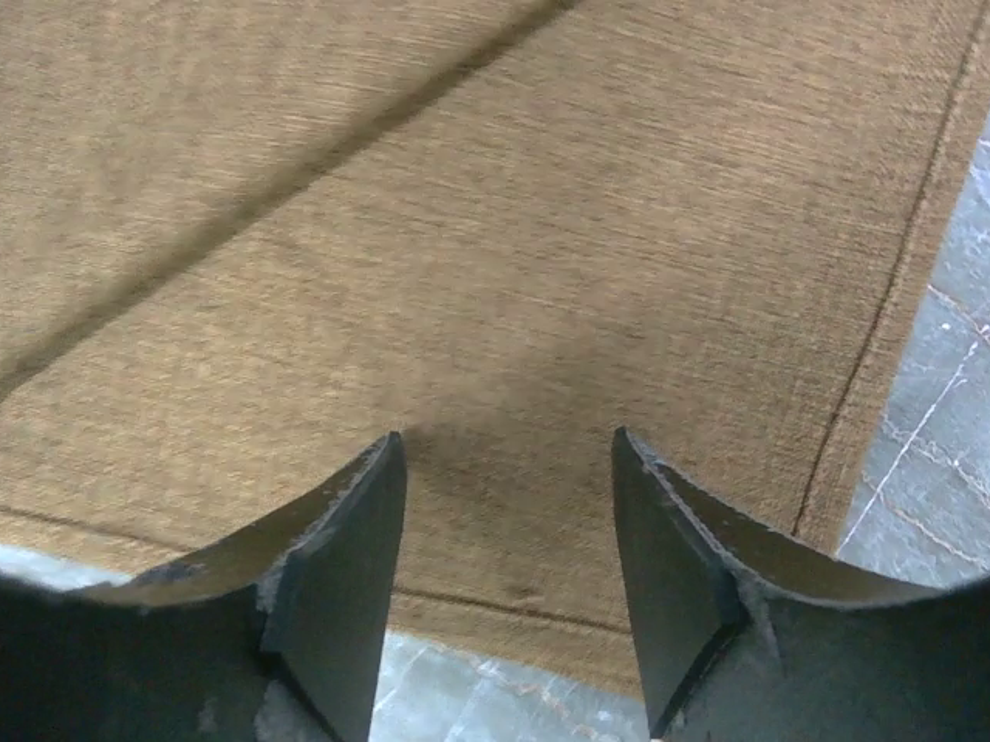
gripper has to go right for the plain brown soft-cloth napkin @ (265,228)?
No.
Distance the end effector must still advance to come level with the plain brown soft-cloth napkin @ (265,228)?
41 mm.
